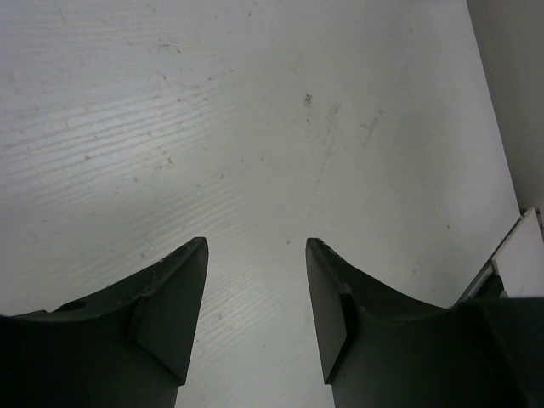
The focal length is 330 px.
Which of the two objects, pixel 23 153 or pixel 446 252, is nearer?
pixel 23 153

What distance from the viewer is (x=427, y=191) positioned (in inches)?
14.43

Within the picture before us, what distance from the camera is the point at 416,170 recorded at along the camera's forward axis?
35.7 centimetres

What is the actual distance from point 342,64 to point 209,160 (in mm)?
166

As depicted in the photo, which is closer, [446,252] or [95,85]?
[95,85]

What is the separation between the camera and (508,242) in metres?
0.480

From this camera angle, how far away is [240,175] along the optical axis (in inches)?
8.88

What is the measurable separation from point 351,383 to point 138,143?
0.537ft

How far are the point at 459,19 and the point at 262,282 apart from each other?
18.36 inches

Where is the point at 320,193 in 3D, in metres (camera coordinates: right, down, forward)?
(0.044, -0.012, 0.268)

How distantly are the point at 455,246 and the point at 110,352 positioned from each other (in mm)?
421

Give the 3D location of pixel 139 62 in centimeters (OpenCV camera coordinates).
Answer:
(-7.3, -8.5, 19.1)

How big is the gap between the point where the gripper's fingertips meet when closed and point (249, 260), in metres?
0.077

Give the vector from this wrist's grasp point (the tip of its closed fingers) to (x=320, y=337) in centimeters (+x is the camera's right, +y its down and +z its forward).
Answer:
(2.4, 3.0, -3.1)

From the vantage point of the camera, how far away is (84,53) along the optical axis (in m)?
0.174

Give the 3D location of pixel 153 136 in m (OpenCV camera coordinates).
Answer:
(-0.065, -0.042, 0.192)

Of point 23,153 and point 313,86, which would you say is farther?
point 313,86

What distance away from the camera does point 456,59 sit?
436 mm

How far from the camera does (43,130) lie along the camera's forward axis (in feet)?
0.528

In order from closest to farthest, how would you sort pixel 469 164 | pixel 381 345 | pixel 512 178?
1. pixel 381 345
2. pixel 469 164
3. pixel 512 178

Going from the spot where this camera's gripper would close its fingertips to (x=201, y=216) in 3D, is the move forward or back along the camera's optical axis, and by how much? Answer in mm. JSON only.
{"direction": "forward", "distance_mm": 57}

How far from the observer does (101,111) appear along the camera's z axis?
177 mm

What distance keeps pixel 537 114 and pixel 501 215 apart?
0.569 ft

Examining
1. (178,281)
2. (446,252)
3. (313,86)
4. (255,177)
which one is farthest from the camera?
(446,252)

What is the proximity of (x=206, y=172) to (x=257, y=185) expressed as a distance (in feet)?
0.132

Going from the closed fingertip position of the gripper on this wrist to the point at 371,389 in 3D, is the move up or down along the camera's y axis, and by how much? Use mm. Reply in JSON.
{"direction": "down", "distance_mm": 21}

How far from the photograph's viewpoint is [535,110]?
1.668 feet
